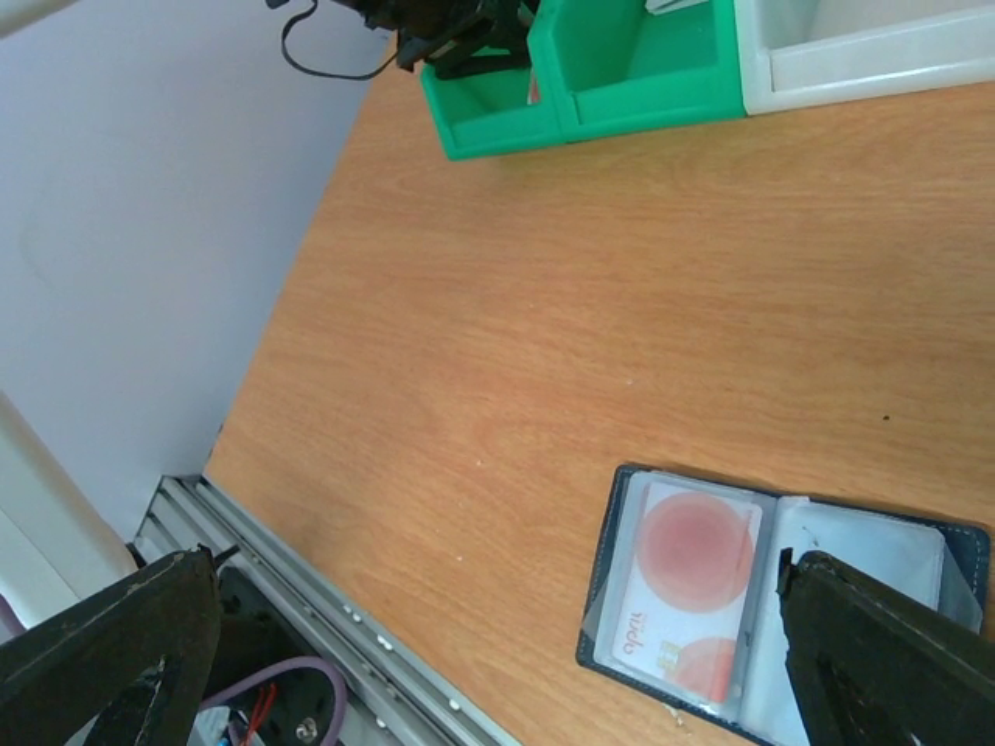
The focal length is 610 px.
Aligning the fingers with the card holder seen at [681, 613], as seen in the wrist camera, takes a vertical move of 148 mm down.
Only counting the approach direction, the card holder is forward of the fingertip plane by 129 mm.
Horizontally, the card holder is offset from the gripper to the right.
